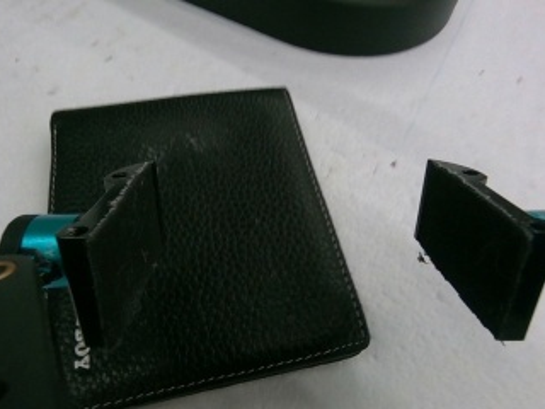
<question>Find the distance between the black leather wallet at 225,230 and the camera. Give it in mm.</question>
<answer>It's roughly 131mm from the lens.</answer>
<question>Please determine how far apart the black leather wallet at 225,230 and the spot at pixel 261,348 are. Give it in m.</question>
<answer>I'd say 0.042m.</answer>
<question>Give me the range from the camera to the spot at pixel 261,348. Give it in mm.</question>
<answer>I'd estimate 111mm.</answer>
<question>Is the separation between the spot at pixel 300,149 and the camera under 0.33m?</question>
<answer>Yes.</answer>
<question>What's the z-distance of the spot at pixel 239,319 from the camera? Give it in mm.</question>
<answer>115mm, roughly.</answer>
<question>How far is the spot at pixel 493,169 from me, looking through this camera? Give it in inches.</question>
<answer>Approximately 6.7in.</answer>
